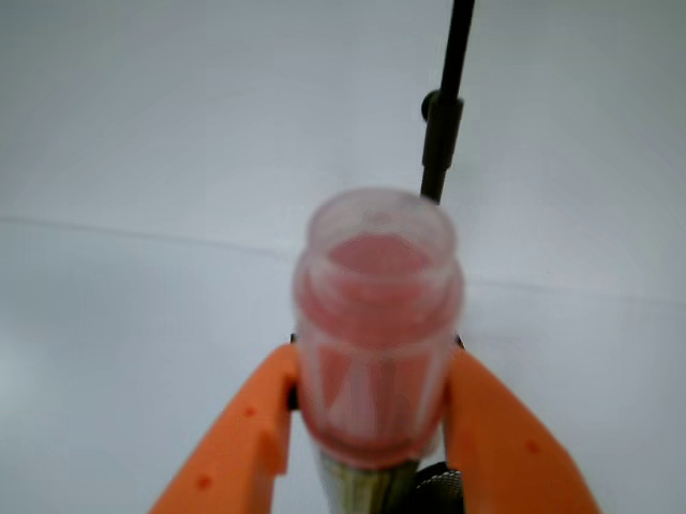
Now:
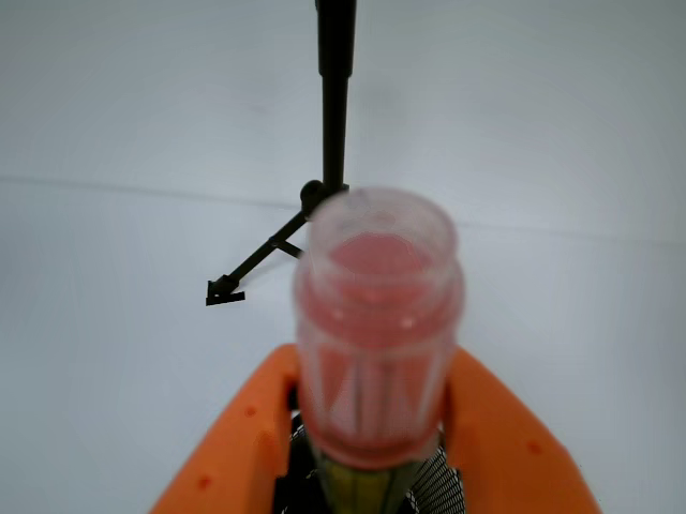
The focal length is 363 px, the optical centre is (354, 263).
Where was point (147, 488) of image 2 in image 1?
out of view
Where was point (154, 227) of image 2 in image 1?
[242, 283]
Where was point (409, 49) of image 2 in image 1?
[486, 135]
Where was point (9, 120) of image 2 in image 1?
[126, 188]
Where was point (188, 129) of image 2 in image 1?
[279, 199]
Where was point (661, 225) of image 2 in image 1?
out of view
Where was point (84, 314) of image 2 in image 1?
[181, 363]
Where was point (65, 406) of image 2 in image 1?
[165, 451]
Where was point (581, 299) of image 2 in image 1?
[662, 372]
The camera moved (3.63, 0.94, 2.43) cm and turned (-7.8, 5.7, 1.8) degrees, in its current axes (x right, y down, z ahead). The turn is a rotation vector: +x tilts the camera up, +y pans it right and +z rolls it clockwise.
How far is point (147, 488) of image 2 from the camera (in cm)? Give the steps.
Match in image 1: out of view, so can't triangulate
Depth by eye ≈ 22.7 cm
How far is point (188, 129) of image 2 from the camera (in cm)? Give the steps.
Match in image 1: (279, 199)
Lens distortion: small
Corrected for the turn = (279, 199) rotated by (7.8, -5.7, -1.8) degrees = (234, 147)
Parallax in x = 234 − 188 = 46 px
Pixels from centre = 234 − 354 = -120 px
Depth = (focal length × move right − pixels from centre × move ahead) / parallax = (363 × 3.63 − (-120) × 2.43) / 46 = (1317.69 − (-291.6)) / 46 = 1609.29 / 46 = 35.0 cm
